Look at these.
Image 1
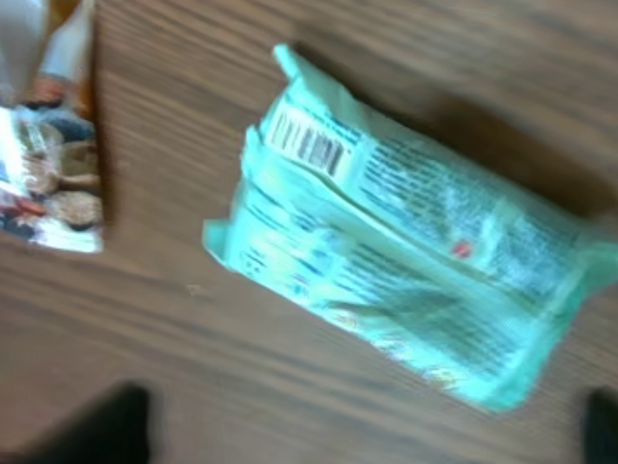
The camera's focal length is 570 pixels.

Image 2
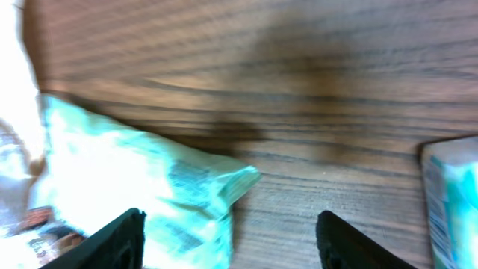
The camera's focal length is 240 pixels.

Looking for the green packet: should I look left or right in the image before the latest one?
right

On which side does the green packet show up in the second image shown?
left

